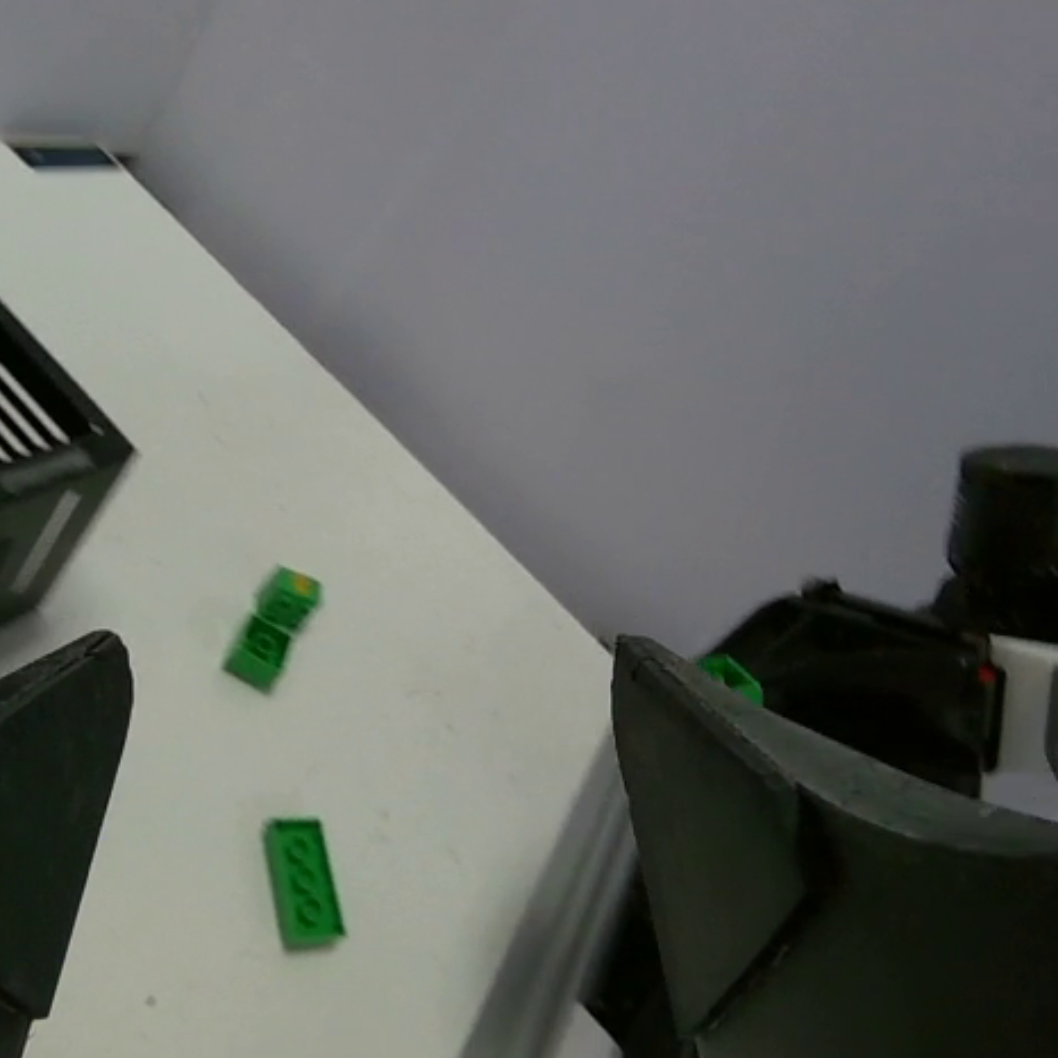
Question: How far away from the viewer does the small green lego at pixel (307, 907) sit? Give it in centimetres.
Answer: About 45 cm.

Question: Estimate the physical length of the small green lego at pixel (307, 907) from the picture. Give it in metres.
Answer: Approximately 0.07 m.

